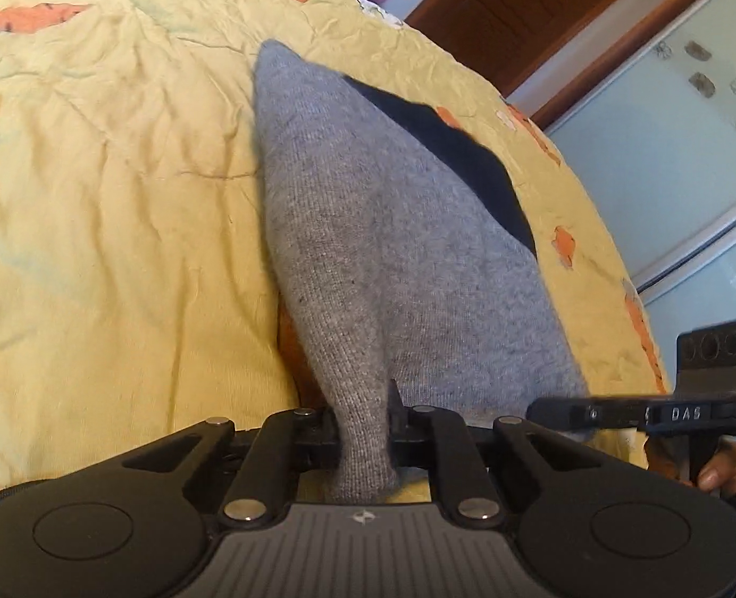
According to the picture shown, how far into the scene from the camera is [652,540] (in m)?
0.042

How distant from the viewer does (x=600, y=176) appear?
1.181 meters

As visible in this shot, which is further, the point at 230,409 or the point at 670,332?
the point at 670,332

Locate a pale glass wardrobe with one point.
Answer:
[688, 145]

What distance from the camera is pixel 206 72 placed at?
213mm

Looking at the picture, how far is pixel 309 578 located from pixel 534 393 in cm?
19.4

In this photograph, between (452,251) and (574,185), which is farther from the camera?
(574,185)

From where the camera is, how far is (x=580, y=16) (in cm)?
183.5

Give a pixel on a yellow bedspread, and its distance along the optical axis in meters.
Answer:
(92, 219), 0.127 meters

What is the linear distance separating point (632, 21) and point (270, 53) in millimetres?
2718

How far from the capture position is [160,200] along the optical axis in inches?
6.01

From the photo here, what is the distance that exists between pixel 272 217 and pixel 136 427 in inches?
3.76

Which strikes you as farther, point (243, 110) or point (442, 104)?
point (442, 104)

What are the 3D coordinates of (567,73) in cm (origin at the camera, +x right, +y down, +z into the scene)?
(131.4, -147.5, 206.4)

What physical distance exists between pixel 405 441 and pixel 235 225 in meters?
0.124

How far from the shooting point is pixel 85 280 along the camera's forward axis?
0.383 feet

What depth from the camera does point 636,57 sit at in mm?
1047

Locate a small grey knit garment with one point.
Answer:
(379,241)

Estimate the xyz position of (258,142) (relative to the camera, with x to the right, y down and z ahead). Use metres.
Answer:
(-0.062, -0.089, 0.208)

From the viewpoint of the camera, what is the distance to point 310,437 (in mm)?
97

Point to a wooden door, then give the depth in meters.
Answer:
(518, 1), 1.798 meters
